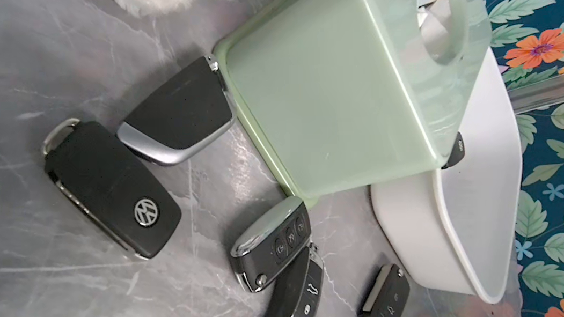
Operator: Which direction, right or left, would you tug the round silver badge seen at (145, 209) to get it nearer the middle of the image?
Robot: Right.
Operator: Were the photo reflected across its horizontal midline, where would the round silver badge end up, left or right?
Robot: Left.
